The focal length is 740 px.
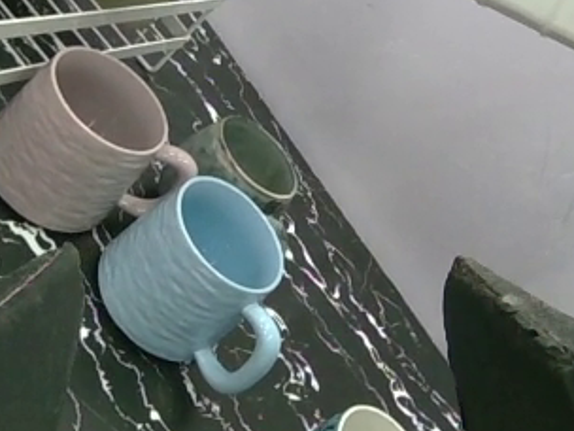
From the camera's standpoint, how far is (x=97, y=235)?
52.1cm

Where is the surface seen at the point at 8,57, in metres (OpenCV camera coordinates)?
(-0.217, -0.123, 0.564)

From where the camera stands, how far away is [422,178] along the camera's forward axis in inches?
31.25

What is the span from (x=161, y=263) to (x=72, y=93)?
143mm

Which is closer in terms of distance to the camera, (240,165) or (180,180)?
(180,180)

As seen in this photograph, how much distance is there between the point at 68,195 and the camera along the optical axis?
469mm

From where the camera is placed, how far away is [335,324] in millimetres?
670

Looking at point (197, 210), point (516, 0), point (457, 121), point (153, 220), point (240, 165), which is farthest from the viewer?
point (457, 121)

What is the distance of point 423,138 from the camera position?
0.786 metres

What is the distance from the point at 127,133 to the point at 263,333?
0.552 ft

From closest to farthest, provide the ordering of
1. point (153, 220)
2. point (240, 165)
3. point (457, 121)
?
1. point (153, 220)
2. point (240, 165)
3. point (457, 121)

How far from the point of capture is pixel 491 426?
11.8cm

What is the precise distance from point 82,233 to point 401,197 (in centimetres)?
40.0

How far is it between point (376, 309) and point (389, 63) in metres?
0.262

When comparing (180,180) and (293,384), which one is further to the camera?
(293,384)

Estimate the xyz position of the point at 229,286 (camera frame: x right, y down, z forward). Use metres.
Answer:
(-0.035, 0.043, 0.453)

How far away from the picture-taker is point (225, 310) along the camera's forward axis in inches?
18.40

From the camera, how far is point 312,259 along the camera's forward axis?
2.324 feet

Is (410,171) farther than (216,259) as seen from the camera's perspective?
Yes

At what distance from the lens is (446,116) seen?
0.771 m

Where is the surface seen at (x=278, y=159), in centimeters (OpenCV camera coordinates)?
(-0.7, -4.5, 58.8)

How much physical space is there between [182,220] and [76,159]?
0.075 meters

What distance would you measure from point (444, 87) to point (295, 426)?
1.285 feet
